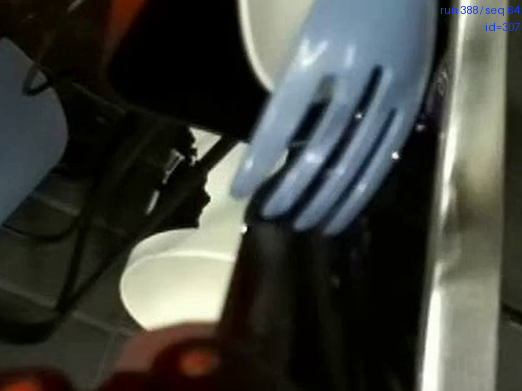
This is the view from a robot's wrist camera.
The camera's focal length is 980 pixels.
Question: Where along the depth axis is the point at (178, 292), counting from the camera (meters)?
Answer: 0.41

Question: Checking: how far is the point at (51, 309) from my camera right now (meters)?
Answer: 0.45

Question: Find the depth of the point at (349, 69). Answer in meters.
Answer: 0.16

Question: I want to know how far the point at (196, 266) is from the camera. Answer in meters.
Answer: 0.39

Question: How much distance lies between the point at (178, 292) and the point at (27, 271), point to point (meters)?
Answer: 0.08

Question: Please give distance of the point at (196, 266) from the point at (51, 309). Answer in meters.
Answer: 0.09

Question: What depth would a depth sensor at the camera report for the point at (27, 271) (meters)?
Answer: 0.45

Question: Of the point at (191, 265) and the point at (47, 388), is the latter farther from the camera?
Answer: no

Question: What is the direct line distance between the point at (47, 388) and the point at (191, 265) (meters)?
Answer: 0.28

